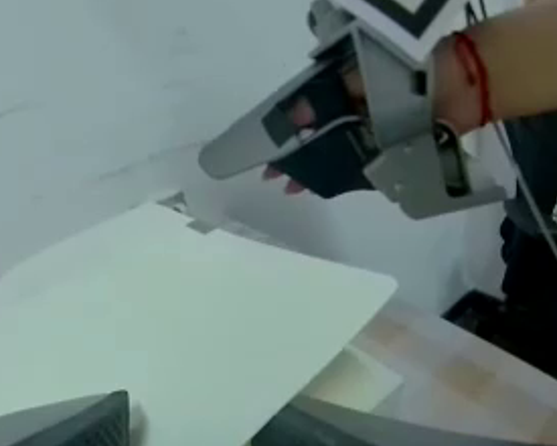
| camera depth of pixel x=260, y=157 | 7.1 in |
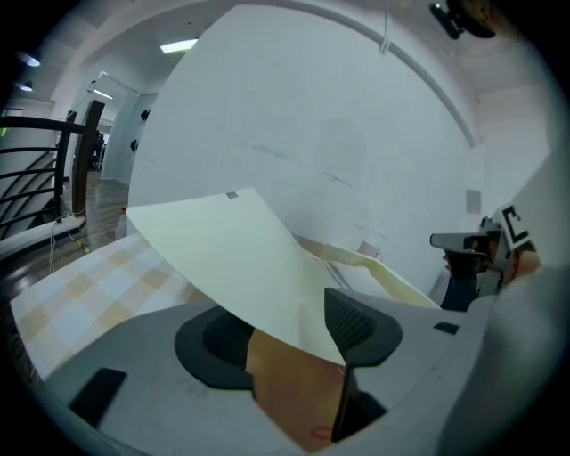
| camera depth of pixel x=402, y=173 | 20.8 in |
